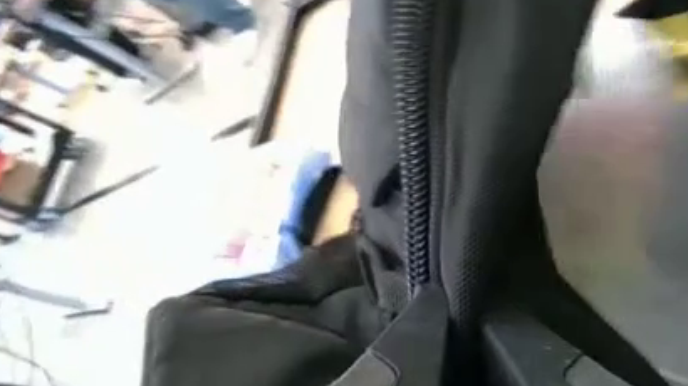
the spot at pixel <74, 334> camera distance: 323.2 centimeters
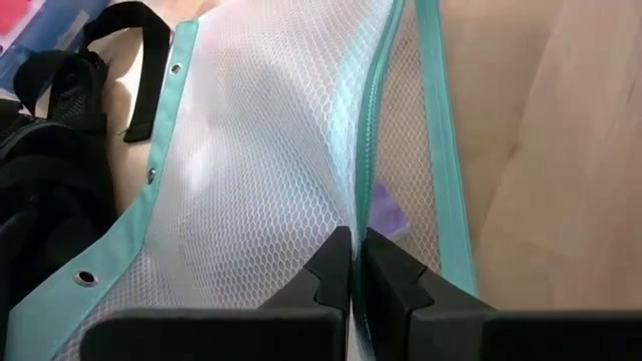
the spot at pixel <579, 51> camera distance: 20.7 centimeters
